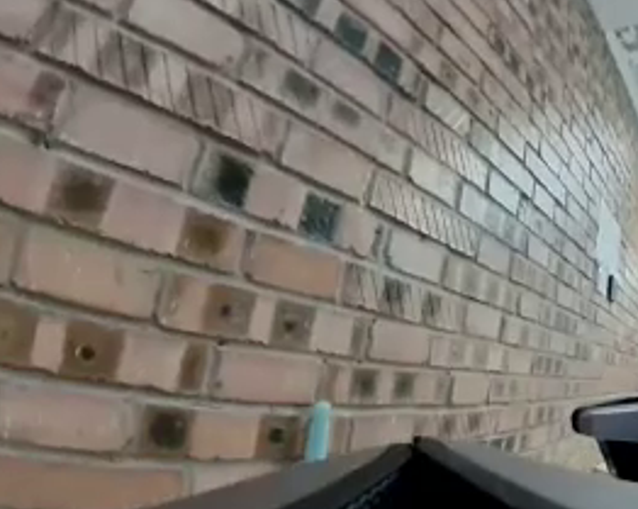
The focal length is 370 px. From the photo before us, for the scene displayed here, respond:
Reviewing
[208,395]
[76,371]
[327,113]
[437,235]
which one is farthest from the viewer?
[437,235]

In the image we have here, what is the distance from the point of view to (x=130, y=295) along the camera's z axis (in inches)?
12.35

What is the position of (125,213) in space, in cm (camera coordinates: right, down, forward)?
(-16.7, -3.5, 31.2)

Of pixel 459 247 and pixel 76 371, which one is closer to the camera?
pixel 76 371

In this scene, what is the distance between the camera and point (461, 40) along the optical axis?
55.9 centimetres

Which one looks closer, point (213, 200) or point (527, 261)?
point (213, 200)

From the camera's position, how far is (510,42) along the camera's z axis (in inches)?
25.71

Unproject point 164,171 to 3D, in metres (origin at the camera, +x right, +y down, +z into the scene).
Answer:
(-0.140, -0.073, 0.329)

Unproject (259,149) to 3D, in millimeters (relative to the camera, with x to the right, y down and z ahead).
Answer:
(-63, -106, 376)

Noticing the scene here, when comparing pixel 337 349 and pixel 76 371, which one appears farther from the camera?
pixel 337 349

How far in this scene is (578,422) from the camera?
246mm

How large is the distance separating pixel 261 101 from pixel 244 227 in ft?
0.437

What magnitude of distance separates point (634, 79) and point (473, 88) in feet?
5.967

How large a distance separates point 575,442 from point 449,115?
105.9 centimetres

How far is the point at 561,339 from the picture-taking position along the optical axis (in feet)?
2.569

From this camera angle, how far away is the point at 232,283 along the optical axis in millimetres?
362

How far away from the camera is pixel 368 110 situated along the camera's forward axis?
45.1cm

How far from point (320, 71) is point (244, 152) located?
0.459 ft

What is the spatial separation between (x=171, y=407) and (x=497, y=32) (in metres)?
0.828

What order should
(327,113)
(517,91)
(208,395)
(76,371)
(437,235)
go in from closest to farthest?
1. (76,371)
2. (208,395)
3. (327,113)
4. (437,235)
5. (517,91)

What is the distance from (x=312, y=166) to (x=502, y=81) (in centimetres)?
49.1

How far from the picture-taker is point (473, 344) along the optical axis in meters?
0.569

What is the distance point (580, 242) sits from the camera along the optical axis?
85.5 cm
